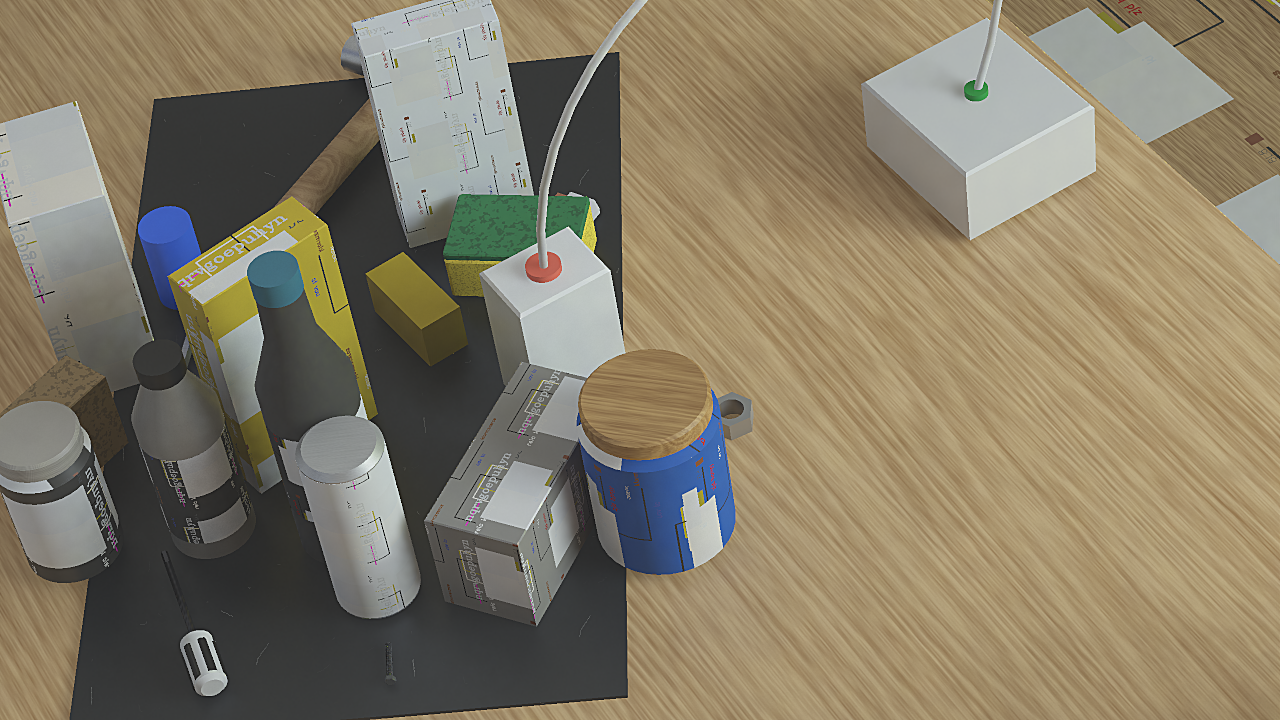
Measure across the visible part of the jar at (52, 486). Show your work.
True size ≈ 11.8 cm
Opposite edges: (22, 405), (86, 578)
Size in pixels = √((86 - 22)² + (578 - 405)²) = 184 px
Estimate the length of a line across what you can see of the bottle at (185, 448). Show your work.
True size ≈ 5.4 cm
Opposite edges: (145, 462), (229, 434)
Size in pixels = √((229 - 145)² + (462 - 434)²) = 89 px
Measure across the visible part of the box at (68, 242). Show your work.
True size ≈ 19.0 cm
Opposite edges: (26, 116), (117, 389)
Size in pixels = √((117 - 26)² + (389 - 116)²) = 288 px
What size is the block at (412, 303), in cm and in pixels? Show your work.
True size ≈ 7.8 cm
Opposite edges: (376, 267), (458, 349)
Size in pixels = √((458 - 376)² + (349 - 267)²) = 116 px
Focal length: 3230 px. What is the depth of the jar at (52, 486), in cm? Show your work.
Depth = focal length · true size / size in pixels = 3230 · 11.8 / 184 = 207.1 cm
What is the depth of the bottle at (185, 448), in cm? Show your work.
Depth = focal length · true size / size in pixels = 3230 · 5.4 / 89 = 196.0 cm
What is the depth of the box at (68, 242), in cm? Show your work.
Depth = focal length · true size / size in pixels = 3230 · 19.0 / 288 = 213.1 cm
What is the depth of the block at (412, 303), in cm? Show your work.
Depth = focal length · true size / size in pixels = 3230 · 7.8 / 116 = 217.2 cm
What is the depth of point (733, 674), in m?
1.910
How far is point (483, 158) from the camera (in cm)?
215.4
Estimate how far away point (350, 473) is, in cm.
187.5
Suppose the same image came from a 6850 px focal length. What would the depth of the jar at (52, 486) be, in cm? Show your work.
Depth = focal length · true size / size in pixels = 6850 · 11.8 / 184 = 439.3 cm
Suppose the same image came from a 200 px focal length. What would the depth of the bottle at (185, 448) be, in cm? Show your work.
Depth = focal length · true size / size in pixels = 200 · 5.4 / 89 = 12.1 cm
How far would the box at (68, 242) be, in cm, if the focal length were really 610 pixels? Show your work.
Depth = focal length · true size / size in pixels = 610 · 19.0 / 288 = 40.2 cm
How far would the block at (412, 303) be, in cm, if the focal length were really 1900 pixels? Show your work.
Depth = focal length · true size / size in pixels = 1900 · 7.8 / 116 = 127.8 cm
